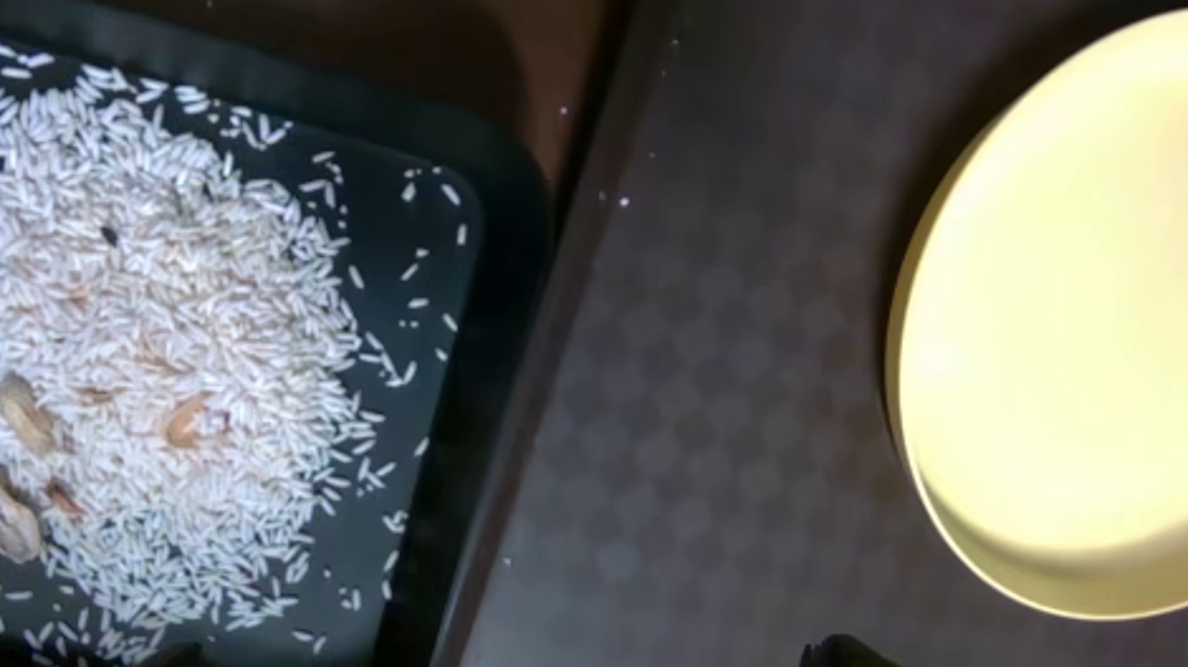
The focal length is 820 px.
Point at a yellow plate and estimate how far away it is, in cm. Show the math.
Pixel: (1100, 415)
Edges: (1097, 44), (1097, 617)
Size in the image = 617 - 44 = 573 px
True size ~ 18.8 cm
Depth = focal length * true size / size in the image = 820 * 18.8 / 573 = 26.9 cm
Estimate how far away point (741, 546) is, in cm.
26.0
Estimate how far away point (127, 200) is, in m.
0.204
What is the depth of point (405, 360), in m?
0.229
